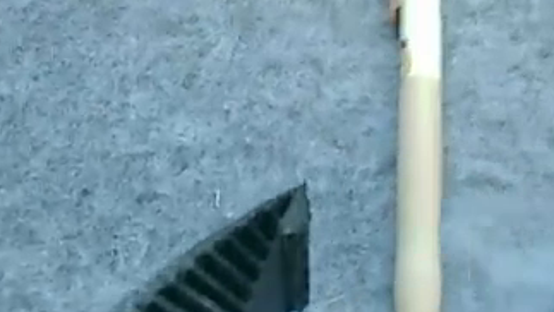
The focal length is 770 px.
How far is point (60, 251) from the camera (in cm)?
20.4
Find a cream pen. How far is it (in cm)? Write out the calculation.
Location: (421, 108)
Edge pixels: (399, 102), (442, 101)
Size in the image = √((442 − 399)² + (102 − 101)²) = 43 px
True size ≈ 1.0 cm
Distance = focal length × true size / size in the image = 770 × 1.0 / 43 = 17.9 cm
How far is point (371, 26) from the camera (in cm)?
21.0
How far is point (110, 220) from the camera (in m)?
0.204
